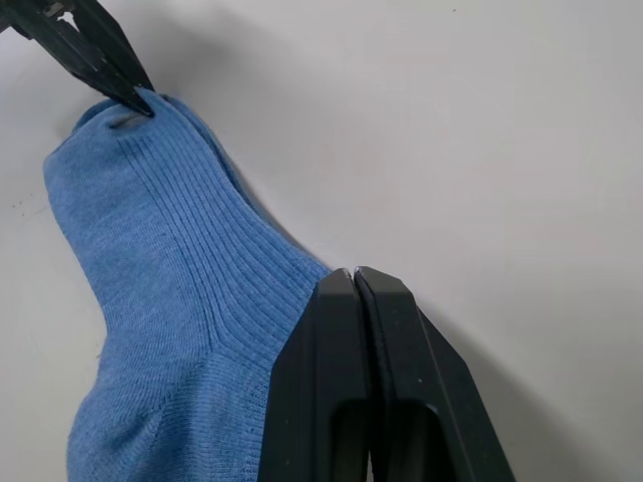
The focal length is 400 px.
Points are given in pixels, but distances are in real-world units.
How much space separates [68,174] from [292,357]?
0.173 meters

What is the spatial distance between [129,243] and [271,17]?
6.18 inches

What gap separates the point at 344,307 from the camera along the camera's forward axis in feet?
0.234

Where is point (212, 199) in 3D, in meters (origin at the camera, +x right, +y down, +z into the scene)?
(-0.043, -0.016, 0.155)

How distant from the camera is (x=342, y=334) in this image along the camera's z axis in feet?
0.215

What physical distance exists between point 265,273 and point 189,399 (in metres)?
0.043

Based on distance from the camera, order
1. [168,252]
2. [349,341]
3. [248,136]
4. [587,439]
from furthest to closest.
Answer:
[248,136], [168,252], [587,439], [349,341]

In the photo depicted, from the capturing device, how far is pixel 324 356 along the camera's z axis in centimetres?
6.2

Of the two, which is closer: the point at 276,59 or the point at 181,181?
the point at 181,181

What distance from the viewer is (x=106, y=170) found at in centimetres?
18.2

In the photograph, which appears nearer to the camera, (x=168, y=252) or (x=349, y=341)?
(x=349, y=341)

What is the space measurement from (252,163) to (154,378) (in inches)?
3.87

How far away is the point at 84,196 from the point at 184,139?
0.053 metres

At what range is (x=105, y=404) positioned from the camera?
118 mm

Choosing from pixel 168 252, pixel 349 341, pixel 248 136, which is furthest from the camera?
pixel 248 136

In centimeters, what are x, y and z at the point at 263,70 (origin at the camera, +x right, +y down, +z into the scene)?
(-3.1, -9.0, 20.7)

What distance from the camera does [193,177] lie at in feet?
0.543

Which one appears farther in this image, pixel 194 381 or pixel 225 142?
pixel 225 142

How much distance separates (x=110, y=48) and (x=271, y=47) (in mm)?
81

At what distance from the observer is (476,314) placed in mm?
122

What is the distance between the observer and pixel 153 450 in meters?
0.105

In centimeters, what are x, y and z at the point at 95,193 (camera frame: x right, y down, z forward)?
(-10.3, -2.2, 17.8)

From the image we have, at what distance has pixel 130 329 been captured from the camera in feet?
0.449
